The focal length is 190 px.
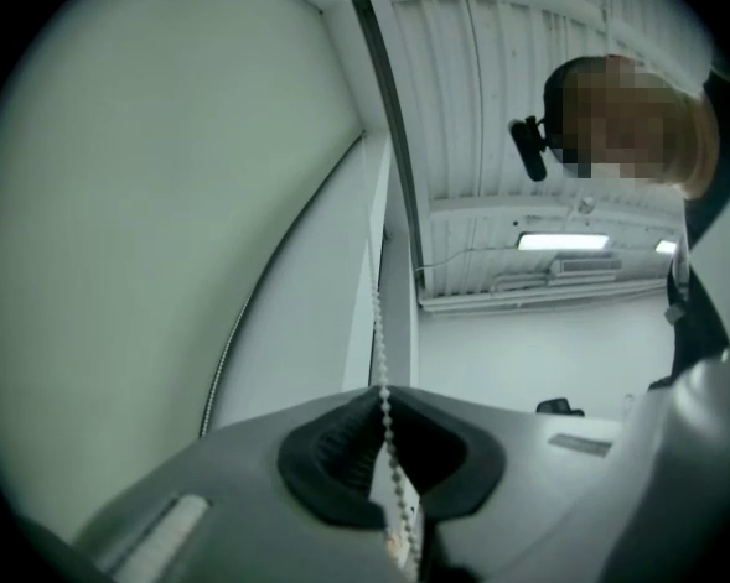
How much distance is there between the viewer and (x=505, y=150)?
0.991 metres

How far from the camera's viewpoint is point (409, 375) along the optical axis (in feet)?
2.970

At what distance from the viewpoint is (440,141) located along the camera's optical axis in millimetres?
1075

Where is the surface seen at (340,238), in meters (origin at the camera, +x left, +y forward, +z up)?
(0.048, 0.354, 0.104)

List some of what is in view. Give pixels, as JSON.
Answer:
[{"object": "strip light", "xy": [562, 241]}, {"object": "ribbed ceiling", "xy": [493, 93]}]

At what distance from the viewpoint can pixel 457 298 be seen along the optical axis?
221.2cm

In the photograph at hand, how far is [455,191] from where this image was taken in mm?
1370

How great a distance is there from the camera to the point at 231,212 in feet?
0.733

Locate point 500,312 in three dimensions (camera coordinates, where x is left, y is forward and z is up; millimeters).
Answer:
(-1880, 2230, -287)

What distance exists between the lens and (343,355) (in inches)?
8.68

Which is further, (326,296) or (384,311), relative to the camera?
(384,311)

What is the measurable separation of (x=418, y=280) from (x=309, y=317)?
2.257 metres

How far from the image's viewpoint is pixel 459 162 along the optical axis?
3.839ft

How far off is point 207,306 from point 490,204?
180.3cm

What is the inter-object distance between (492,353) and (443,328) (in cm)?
73.6

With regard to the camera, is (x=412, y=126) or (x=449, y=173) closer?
(x=412, y=126)

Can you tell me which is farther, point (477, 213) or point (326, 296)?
point (477, 213)

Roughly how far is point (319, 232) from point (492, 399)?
8.246ft
